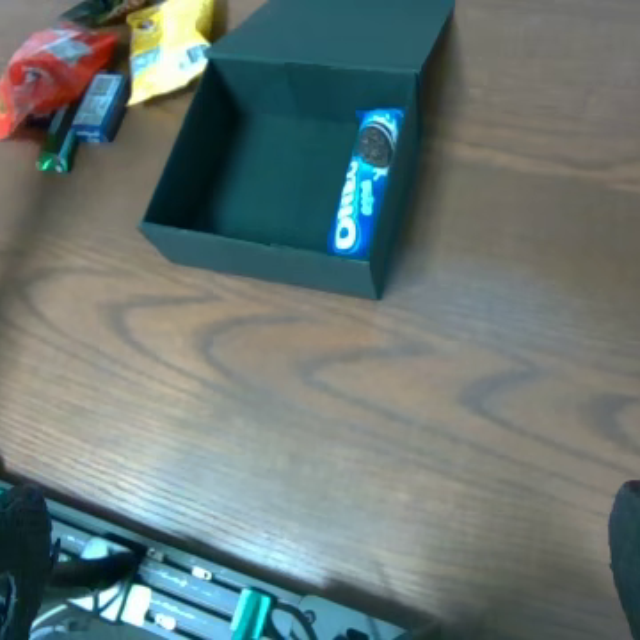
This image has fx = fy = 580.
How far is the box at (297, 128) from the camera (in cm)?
52.9
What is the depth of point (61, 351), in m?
0.539
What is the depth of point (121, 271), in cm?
55.8
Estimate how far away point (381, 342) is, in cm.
48.7
